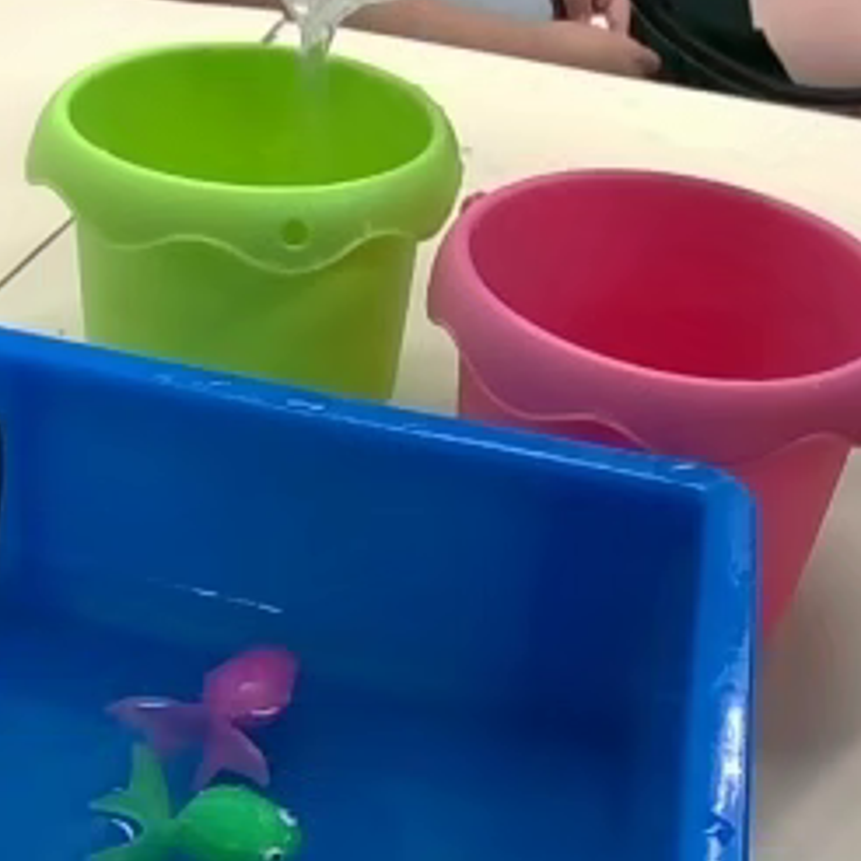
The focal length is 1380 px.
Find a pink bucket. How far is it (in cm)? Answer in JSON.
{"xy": [673, 316], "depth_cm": 38.6}
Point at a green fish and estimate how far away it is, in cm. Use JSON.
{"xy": [236, 834], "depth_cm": 25.5}
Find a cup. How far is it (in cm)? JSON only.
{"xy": [253, 197], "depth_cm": 34.6}
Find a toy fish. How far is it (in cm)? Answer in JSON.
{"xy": [253, 687], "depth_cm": 28.8}
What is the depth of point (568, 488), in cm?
28.0
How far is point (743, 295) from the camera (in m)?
0.383
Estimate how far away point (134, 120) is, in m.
0.408
